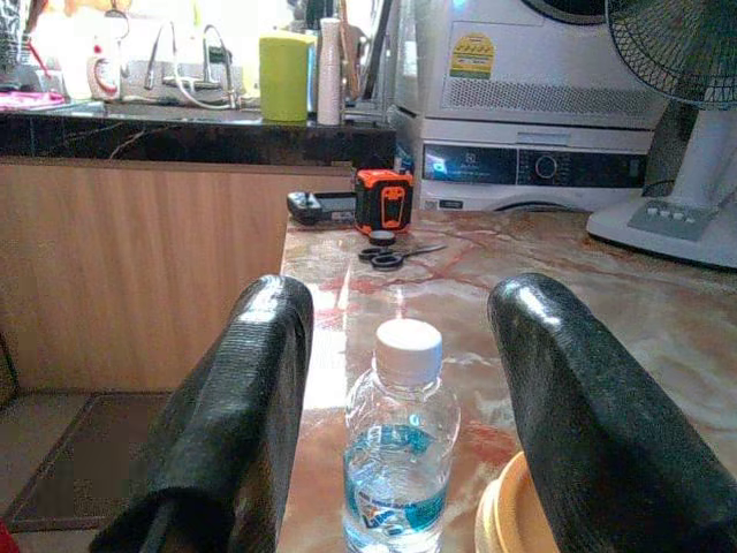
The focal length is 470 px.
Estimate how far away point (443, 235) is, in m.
0.76
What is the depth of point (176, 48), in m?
1.33
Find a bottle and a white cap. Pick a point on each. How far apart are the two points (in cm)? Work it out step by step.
Bottle: pixel (403, 417), depth ≈ 20.7 cm
White cap: pixel (408, 351), depth ≈ 19.8 cm
Offset across the image ≈ 3.1 cm
Depth offset = 20.7 − 19.8 = 0.9 cm
Straight-line distance = √(offset across the image² + depth offset²) = √(3.1² + 0.9²) = 3.2 cm
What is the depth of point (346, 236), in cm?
72.2
